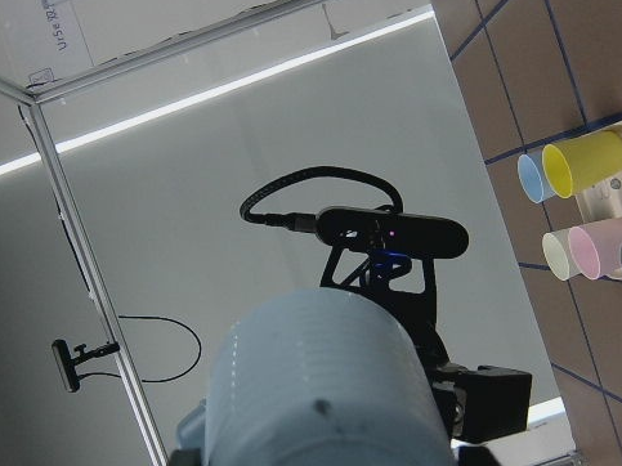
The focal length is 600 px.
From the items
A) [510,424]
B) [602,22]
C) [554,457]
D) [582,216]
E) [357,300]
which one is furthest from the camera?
[554,457]

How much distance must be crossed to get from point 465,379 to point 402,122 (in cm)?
214.5

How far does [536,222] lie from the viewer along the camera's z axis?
1.177 metres

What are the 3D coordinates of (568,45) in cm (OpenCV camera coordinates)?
(35.8, -26.1, 85.2)

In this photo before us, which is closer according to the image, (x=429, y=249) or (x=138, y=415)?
(x=429, y=249)

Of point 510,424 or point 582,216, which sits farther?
point 582,216

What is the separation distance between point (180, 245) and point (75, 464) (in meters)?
1.016

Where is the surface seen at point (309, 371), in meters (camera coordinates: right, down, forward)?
(0.000, 0.033, 0.140)

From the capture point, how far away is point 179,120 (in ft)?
7.589

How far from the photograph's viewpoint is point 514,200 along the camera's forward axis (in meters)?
1.247

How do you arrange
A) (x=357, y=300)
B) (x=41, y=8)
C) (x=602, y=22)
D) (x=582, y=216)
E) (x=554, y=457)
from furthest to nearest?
(x=41, y=8) > (x=554, y=457) > (x=582, y=216) > (x=602, y=22) > (x=357, y=300)

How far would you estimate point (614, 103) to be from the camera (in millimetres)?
790

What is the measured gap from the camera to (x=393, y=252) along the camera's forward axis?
0.335 meters

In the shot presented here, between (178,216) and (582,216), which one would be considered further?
(178,216)

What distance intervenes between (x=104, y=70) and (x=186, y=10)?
1101 mm

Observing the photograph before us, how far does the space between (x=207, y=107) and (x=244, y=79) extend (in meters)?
0.176

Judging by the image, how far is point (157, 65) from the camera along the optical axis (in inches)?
54.82

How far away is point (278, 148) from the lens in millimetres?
2323

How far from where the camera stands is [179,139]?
2319 mm

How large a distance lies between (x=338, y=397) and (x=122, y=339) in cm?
132.7

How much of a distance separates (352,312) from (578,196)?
89.8cm

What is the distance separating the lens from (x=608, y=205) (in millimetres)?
884

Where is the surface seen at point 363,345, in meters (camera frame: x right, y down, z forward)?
(0.014, 0.029, 0.153)
